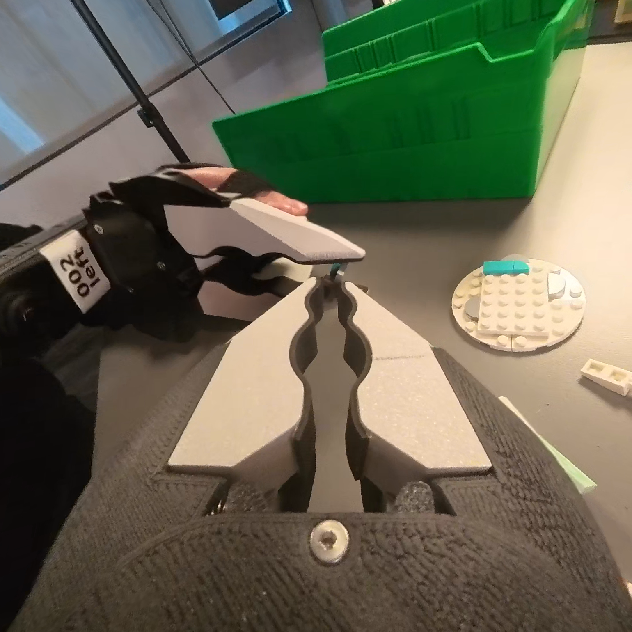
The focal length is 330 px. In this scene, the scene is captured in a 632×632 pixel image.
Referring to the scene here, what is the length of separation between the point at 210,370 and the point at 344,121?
22.6 cm

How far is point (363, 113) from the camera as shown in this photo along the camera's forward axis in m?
0.229

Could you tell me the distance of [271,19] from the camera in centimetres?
225.5

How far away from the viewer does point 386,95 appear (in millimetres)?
209

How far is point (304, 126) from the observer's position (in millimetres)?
264

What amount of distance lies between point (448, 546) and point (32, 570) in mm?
241

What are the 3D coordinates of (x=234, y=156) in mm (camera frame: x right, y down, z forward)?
(-83, -165, 345)

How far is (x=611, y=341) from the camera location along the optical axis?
14.5cm

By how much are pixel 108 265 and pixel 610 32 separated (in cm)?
50.5

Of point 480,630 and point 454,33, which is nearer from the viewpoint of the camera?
point 480,630

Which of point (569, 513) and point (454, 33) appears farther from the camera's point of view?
point (454, 33)

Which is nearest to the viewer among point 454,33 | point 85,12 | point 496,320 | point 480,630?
point 480,630

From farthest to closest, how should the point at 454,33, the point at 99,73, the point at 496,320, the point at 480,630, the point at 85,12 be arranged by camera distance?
the point at 99,73 → the point at 85,12 → the point at 454,33 → the point at 496,320 → the point at 480,630

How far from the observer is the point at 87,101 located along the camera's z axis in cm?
218.4

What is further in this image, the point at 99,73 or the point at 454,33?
the point at 99,73

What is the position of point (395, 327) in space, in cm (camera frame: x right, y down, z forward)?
(2.5, 0.3, 10.2)

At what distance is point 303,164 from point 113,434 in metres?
0.270

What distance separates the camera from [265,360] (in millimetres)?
92

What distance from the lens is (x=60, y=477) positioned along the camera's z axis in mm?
229

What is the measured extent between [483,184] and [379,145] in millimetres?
81

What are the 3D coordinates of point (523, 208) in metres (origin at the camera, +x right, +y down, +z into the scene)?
(0.143, -0.074, 0.219)

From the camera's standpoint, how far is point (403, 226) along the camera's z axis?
0.862ft

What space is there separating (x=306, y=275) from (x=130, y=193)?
0.326ft
